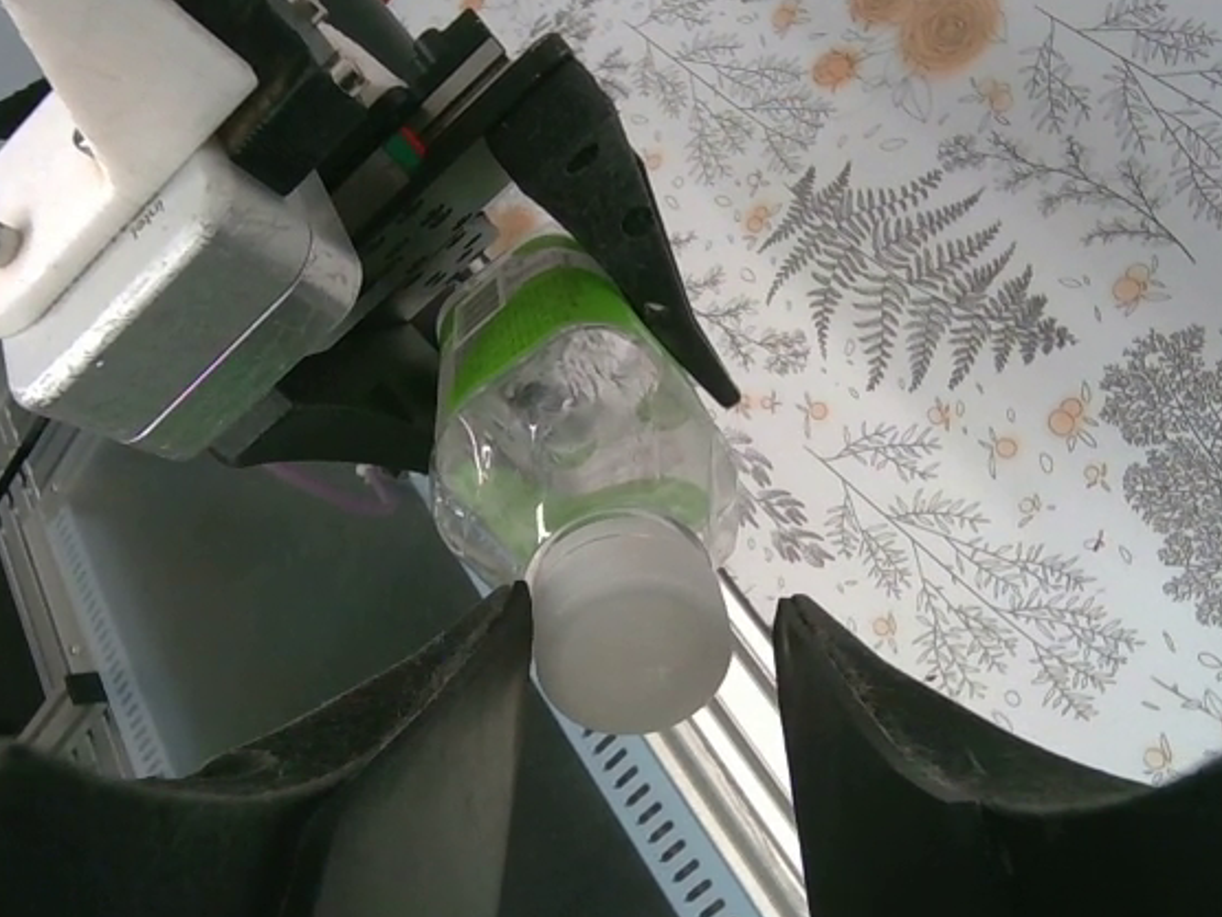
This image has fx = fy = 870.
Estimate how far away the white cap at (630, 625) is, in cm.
14.4
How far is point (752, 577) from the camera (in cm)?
43.1
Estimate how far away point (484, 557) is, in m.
0.170
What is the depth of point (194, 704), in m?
0.666
